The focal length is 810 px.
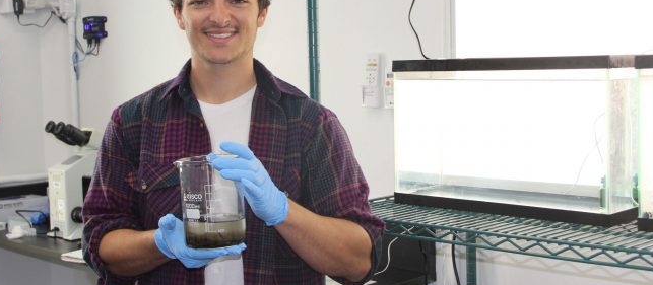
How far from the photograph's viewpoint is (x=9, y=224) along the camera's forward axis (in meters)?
3.31

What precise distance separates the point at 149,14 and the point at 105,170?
1908mm

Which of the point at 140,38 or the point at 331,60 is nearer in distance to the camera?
the point at 331,60

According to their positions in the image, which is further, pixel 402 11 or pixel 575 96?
pixel 402 11

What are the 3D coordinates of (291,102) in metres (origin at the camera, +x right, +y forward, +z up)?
(-0.07, 1.70, 0.08)

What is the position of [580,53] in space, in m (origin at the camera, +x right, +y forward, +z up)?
(0.65, 2.08, 0.23)

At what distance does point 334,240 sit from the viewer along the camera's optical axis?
154 centimetres

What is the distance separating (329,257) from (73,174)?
189 cm

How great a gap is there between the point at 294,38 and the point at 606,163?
1.41 m

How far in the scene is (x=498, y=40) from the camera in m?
2.26

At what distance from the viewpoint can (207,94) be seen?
66.8 inches

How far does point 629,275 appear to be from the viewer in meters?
2.01

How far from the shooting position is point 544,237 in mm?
1578

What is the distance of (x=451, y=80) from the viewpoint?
77.5 inches

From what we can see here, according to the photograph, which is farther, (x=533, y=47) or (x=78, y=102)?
(x=78, y=102)

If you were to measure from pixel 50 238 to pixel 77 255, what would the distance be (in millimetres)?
394

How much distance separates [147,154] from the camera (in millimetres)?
1647

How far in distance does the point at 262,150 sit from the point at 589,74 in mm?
706

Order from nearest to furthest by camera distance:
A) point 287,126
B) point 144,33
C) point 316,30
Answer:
point 287,126 → point 316,30 → point 144,33

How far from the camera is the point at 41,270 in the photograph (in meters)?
3.88

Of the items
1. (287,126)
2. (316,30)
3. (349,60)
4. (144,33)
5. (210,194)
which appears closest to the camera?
(210,194)

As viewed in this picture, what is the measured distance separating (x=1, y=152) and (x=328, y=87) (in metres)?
1.83

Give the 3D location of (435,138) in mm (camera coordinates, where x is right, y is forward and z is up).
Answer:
(270, 2029, 10)
